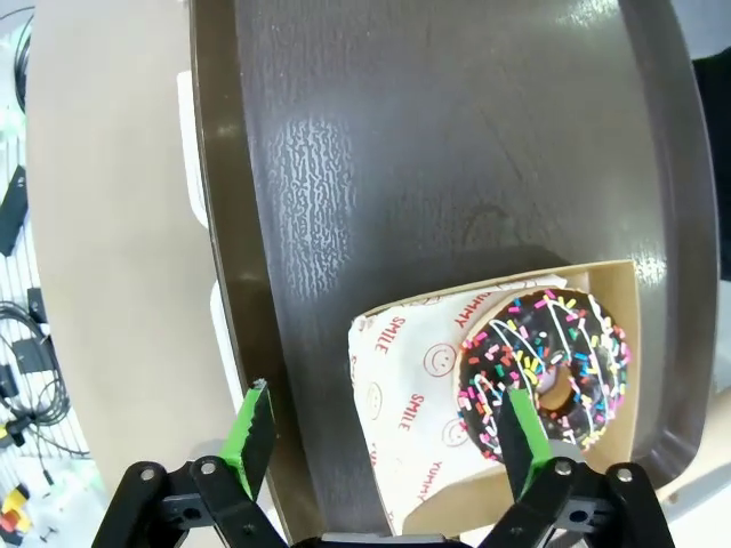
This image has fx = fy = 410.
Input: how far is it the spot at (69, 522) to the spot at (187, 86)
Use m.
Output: 0.687
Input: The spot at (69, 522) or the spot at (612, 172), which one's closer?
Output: spot at (612, 172)
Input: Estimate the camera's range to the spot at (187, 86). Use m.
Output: 0.361
